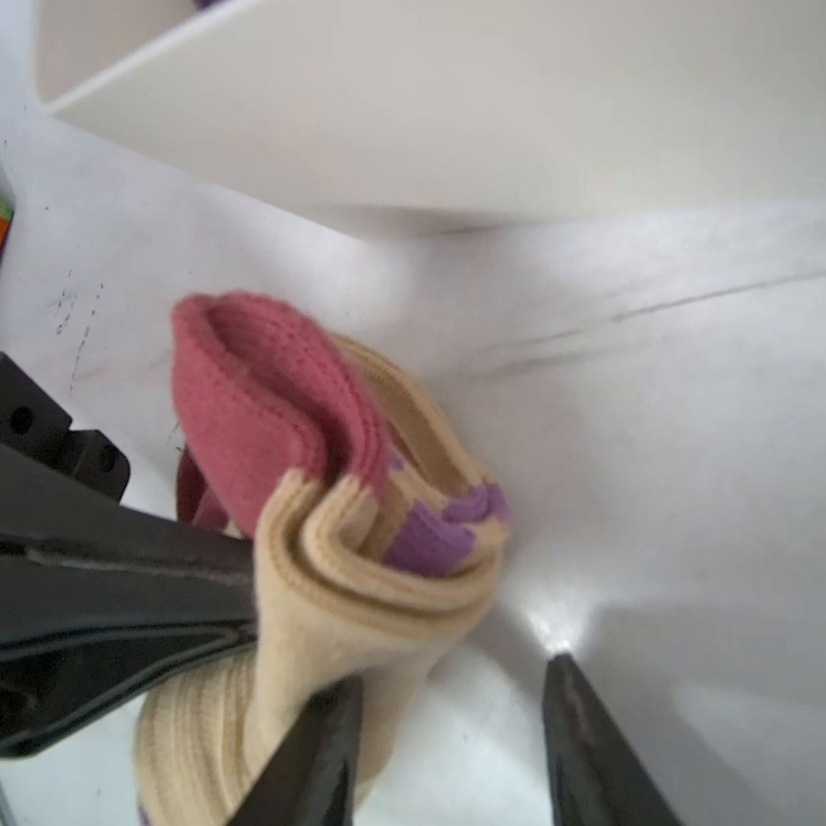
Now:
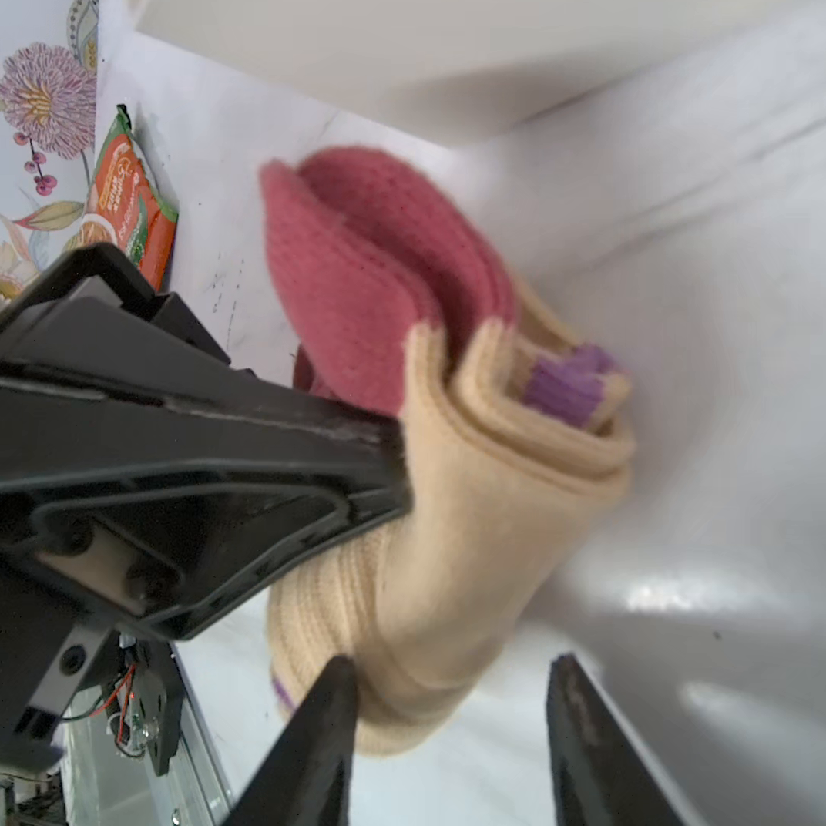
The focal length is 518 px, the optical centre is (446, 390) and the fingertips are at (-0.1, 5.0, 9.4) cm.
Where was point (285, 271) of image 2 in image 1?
[187, 406]
